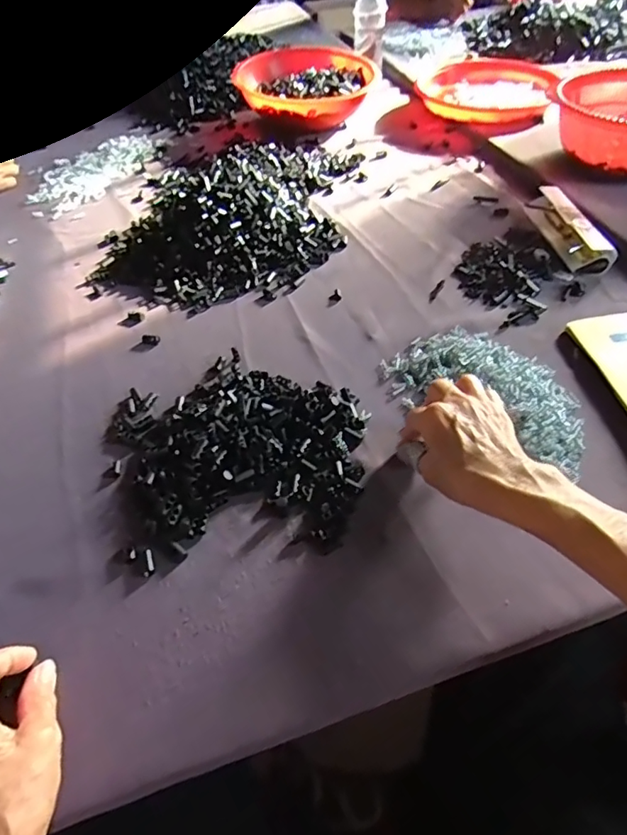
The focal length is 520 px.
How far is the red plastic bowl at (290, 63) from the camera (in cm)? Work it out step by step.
Endpoints: (230, 76), (379, 76)
Actual size ≈ 27.0 cm
Apparent size = 379 - 230 = 149 px
Distance = focal length * actual size / apparent size = 520 * 27.0 / 149 = 94.2 cm
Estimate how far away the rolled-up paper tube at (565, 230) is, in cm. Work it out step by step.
Endpoints: (539, 187), (612, 265)
Actual size ≈ 13.0 cm
Apparent size = sqrt((612 - 539)^2 + (265 - 187)^2) = 107 px
Distance = focal length * actual size / apparent size = 520 * 13.0 / 107 = 63.2 cm
